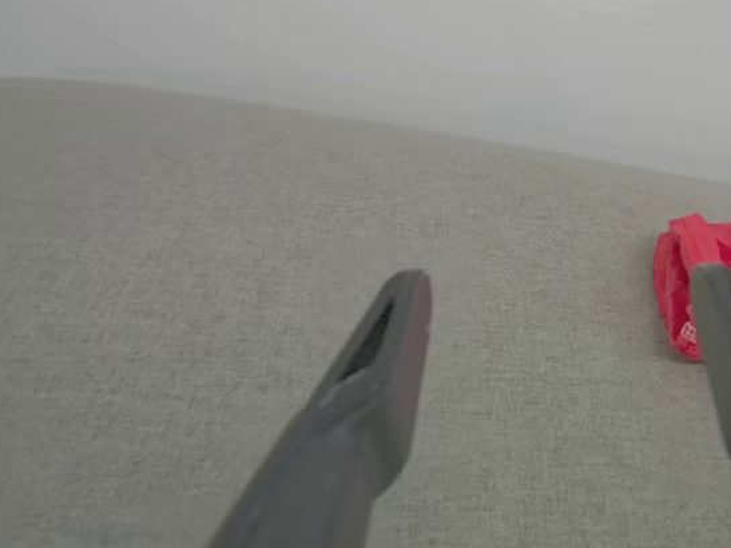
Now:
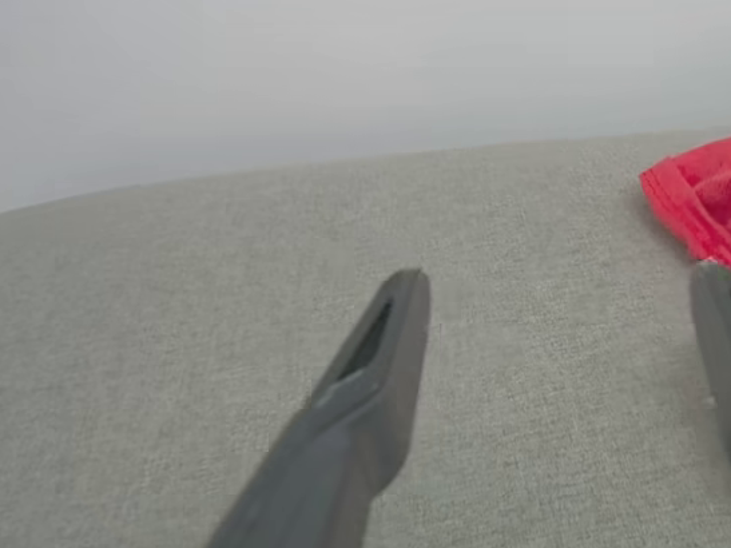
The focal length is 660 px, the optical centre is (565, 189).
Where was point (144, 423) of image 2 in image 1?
[132, 251]
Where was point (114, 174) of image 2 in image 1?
[119, 79]
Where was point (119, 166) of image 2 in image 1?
[127, 72]
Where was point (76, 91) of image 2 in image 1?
out of view
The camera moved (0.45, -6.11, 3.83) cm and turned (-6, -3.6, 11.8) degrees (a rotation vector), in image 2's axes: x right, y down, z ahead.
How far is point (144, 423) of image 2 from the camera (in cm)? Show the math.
Same point in image 1: (132, 251)
Lens distortion: small
Corrected for the turn = (132, 251) rotated by (6, 3.6, -11.8) degrees = (207, 260)
Shift in y = 260 - 423 = -163 px
Pixels from centre = 260 - 189 = 71 px
Depth = (focal length * move down - pixels from centre * move ahead) / shift = (660 * (-6.11) - 71 * 3.83) / (-163) = (-4032.6 - 271.93) / (-163) = -4304.53 / (-163) = 26.4 cm
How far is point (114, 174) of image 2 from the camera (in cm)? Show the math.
Same point in image 1: (119, 79)
Lens distortion: small
Corrected for the turn = (119, 79) rotated by (6, 3.6, -11.8) degrees = (151, 101)
Shift in y = 101 - 174 = -73 px
Pixels from centre = 101 - 189 = -88 px
Depth = (focal length * move down - pixels from centre * move ahead) / shift = (660 * (-6.11) - (-88) * 3.83) / (-73) = (-4032.6 - (-337.04)) / (-73) = -3695.56 / (-73) = 50.6 cm
